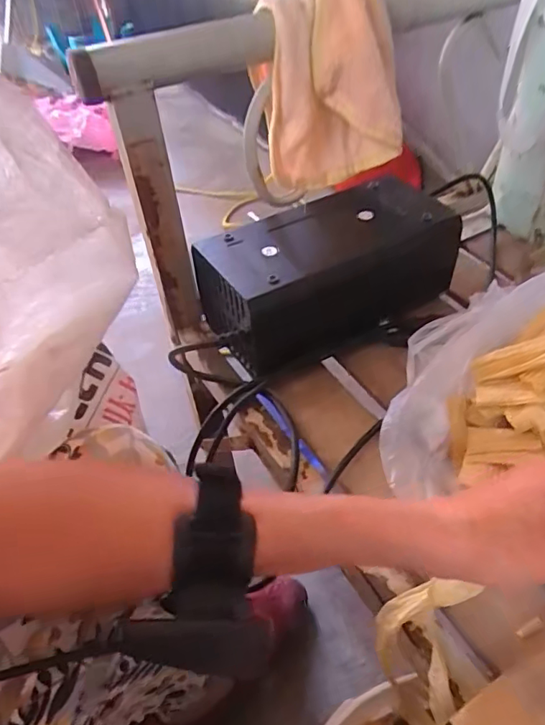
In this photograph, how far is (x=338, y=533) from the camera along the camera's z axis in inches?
9.34

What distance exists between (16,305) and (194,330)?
19.7 cm

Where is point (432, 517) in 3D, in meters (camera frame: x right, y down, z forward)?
(0.073, 0.071, 0.237)

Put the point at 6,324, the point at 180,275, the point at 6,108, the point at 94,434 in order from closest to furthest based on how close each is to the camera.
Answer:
the point at 6,108
the point at 94,434
the point at 6,324
the point at 180,275

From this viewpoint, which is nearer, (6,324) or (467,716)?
(467,716)

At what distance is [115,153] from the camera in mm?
1826

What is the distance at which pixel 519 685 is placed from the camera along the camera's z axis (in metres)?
0.256

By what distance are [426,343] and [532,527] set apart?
0.211m

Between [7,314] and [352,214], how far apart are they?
0.287 metres

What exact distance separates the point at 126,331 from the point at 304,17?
3.090 feet

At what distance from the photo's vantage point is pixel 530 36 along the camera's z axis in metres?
0.462

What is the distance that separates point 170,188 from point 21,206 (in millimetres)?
163

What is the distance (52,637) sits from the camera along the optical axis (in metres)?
0.269

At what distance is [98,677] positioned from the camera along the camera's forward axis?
28.7 centimetres

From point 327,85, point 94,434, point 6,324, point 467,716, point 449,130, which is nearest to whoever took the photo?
point 467,716

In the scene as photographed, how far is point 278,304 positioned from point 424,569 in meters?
0.234

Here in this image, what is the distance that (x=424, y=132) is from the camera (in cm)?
56.1

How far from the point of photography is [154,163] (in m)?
0.421

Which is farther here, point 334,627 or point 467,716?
point 334,627

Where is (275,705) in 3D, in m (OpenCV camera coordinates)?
(0.003, 0.385, 0.569)

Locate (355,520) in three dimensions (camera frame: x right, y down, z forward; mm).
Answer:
(38, 73, 238)

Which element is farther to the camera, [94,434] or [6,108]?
[94,434]

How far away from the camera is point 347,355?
1.528 feet
